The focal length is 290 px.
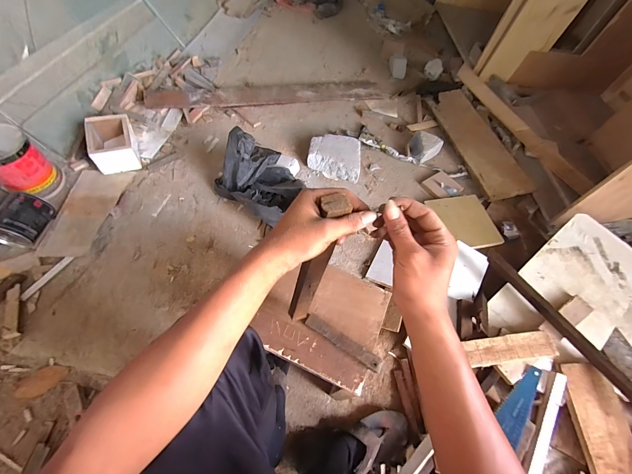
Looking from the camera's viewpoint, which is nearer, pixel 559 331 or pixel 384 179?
pixel 559 331

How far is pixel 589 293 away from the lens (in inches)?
32.70

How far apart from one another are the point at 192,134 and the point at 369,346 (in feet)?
3.425

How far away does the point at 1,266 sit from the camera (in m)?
0.783

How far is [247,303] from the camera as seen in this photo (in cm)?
30.1

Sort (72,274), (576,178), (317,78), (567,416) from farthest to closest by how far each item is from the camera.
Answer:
(317,78) > (576,178) > (72,274) > (567,416)

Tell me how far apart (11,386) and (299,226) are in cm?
88.2

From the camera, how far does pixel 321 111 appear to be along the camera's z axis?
1317 millimetres

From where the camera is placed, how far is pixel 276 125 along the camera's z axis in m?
1.244

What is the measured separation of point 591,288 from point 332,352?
816 millimetres

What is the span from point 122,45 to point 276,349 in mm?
1428

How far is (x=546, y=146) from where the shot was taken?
3.846ft

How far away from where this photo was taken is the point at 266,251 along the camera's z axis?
0.303 m

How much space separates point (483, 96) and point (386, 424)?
1.462 meters

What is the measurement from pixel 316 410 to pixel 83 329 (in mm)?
628

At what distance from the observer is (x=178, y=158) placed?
3.526 feet

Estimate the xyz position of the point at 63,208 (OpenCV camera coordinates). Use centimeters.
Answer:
(-77.8, -8.9, 88.6)

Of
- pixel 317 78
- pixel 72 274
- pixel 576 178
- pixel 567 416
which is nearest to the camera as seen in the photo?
pixel 567 416

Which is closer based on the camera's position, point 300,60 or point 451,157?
point 451,157

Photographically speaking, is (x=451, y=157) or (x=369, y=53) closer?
(x=451, y=157)

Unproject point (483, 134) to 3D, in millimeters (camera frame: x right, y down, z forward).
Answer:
(720, -440, 1238)

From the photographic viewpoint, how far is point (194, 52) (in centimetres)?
140.9

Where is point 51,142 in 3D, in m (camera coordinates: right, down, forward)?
(-0.901, -0.321, 0.980)
